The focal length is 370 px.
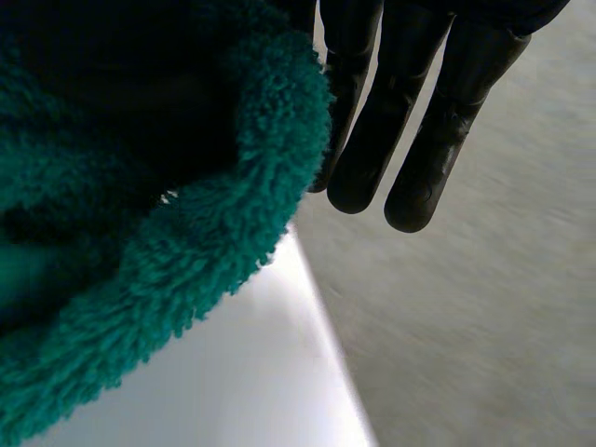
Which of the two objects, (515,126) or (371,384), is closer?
(515,126)

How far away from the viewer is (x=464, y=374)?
665 mm

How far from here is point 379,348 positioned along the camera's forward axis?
62.1cm

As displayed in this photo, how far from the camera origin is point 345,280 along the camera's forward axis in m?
0.567

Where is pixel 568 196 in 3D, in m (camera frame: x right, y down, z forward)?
(0.428, -0.038, 0.567)

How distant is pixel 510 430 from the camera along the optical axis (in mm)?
732

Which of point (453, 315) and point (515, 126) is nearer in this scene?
point (515, 126)

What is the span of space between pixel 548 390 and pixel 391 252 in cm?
47.0

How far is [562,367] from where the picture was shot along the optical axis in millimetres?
690

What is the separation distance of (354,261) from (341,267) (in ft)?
0.072

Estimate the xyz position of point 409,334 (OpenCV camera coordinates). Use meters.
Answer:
(0.194, 0.193, 0.618)

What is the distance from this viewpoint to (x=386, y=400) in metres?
0.663

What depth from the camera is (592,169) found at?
557 millimetres

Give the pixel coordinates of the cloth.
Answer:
[141, 234]

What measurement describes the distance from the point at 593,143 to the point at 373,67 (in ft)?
1.187

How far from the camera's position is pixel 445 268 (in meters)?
0.583

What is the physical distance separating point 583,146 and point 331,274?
421 millimetres
